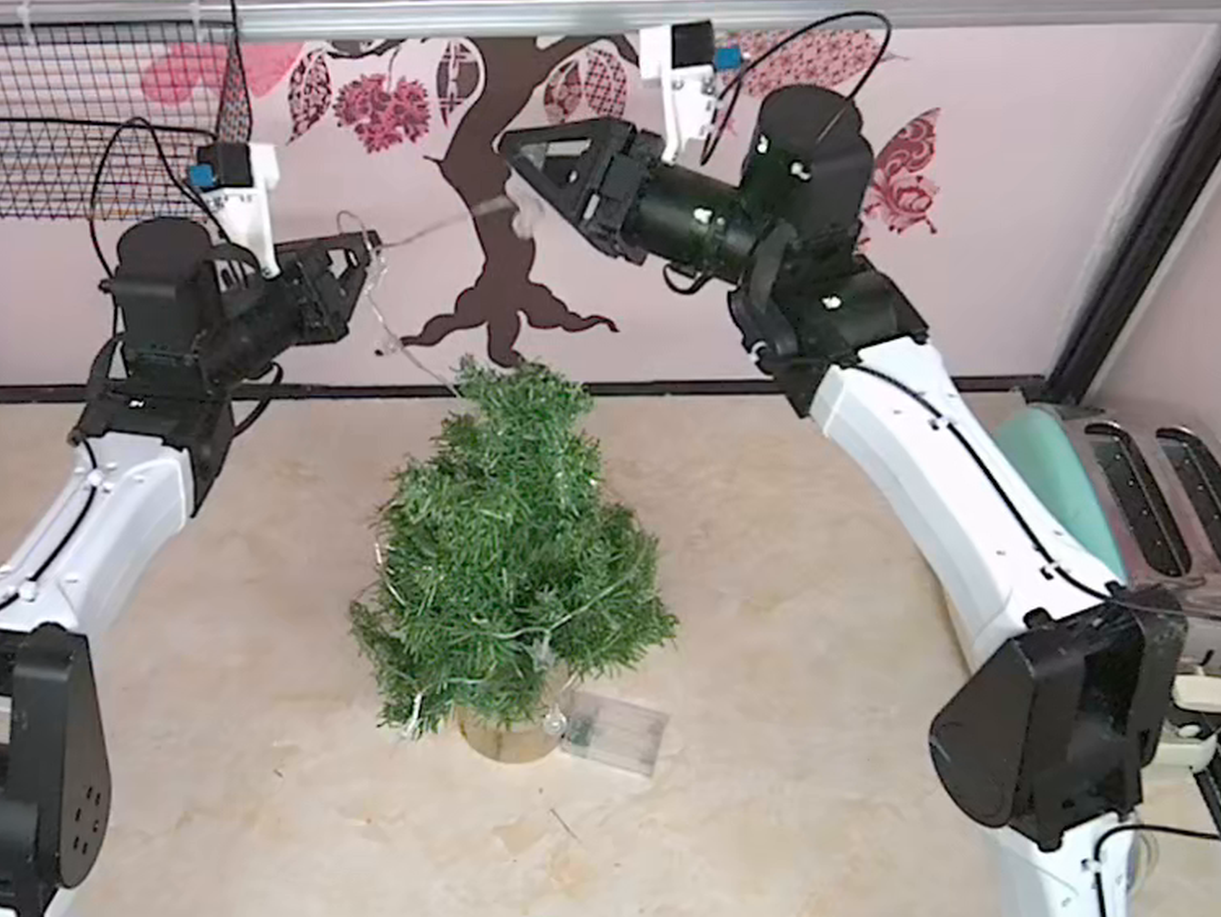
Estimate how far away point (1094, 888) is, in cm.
60.8
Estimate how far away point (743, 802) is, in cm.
94.8
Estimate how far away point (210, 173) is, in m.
0.781
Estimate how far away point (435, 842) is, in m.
0.925
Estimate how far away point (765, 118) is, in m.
0.648
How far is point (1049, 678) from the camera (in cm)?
54.5
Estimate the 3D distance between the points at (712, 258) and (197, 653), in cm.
57.4
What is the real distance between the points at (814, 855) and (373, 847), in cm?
34.3
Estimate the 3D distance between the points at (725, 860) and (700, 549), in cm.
30.4
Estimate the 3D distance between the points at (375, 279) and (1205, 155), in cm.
75.3
